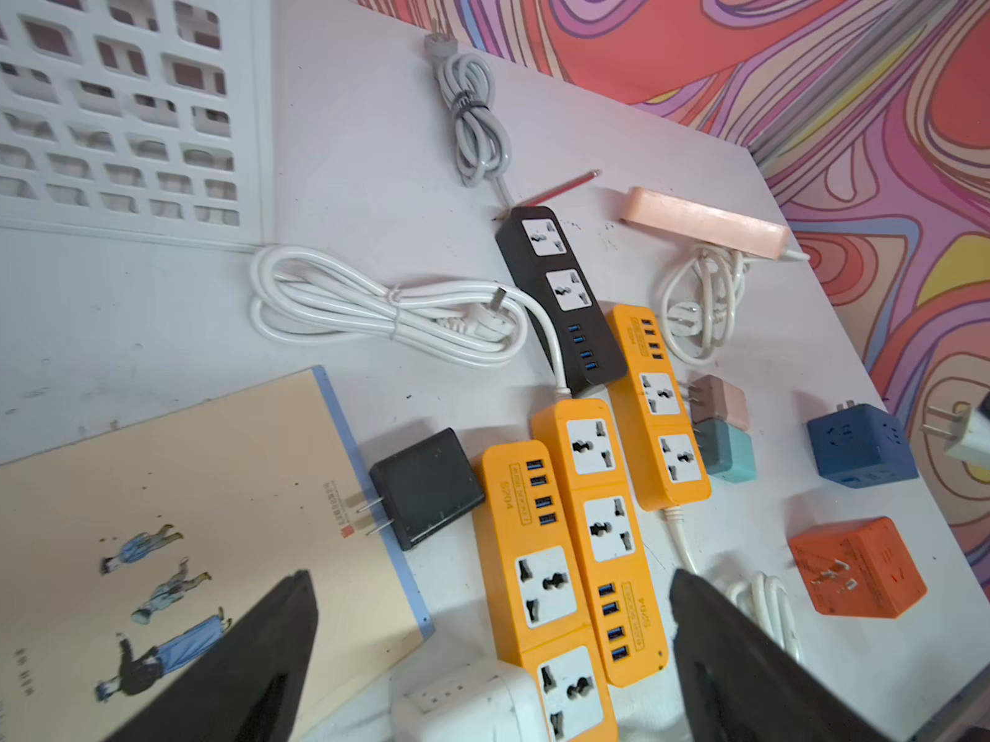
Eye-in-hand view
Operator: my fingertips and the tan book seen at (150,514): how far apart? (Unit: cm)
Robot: 19 cm.
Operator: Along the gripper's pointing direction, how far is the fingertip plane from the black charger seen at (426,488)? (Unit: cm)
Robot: 12 cm.
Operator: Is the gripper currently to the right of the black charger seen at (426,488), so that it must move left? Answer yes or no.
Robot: Yes.
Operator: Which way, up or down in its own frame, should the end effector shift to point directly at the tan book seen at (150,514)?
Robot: Down.
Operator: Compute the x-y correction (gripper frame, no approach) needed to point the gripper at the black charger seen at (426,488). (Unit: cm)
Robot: 4 cm to the left; 8 cm down.
